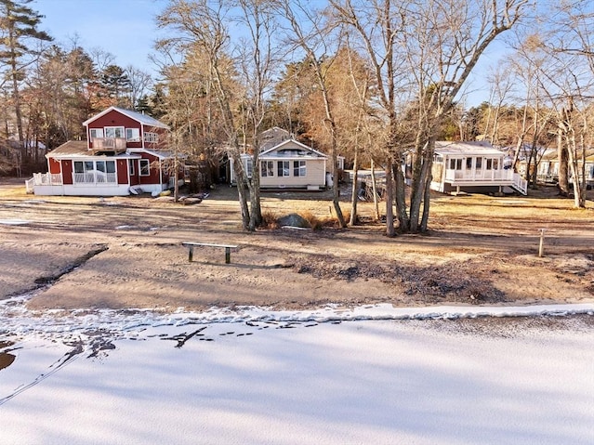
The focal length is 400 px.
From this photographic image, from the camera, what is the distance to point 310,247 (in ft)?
38.2

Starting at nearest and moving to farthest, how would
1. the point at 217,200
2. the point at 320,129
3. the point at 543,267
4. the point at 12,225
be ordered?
the point at 543,267 → the point at 12,225 → the point at 217,200 → the point at 320,129

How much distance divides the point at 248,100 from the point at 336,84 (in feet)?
26.1

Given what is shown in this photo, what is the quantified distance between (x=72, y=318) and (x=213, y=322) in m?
2.26

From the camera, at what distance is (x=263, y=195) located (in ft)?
89.7

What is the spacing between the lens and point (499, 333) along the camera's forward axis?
5.90 metres

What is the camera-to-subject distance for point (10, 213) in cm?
1820

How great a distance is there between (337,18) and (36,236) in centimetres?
1177

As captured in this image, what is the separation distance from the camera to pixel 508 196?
27.8m

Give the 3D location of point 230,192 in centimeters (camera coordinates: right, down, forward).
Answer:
(-476, -212, 2854)

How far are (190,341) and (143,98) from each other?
45.8 m

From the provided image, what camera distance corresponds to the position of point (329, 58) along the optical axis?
1517cm

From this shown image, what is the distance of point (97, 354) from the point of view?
524cm

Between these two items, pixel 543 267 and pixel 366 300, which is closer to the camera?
pixel 366 300

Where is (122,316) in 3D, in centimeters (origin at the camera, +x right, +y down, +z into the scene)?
(-283, 152, 650)

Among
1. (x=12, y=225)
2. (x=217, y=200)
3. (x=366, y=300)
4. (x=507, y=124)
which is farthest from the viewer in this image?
(x=507, y=124)

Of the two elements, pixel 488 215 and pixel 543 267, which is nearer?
pixel 543 267

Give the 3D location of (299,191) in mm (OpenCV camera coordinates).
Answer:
(204, -2255, 29484)

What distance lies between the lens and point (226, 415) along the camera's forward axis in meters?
4.05

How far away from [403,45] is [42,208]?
18592mm

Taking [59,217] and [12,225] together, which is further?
[59,217]

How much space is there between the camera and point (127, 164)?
1030 inches

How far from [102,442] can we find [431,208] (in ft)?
66.6
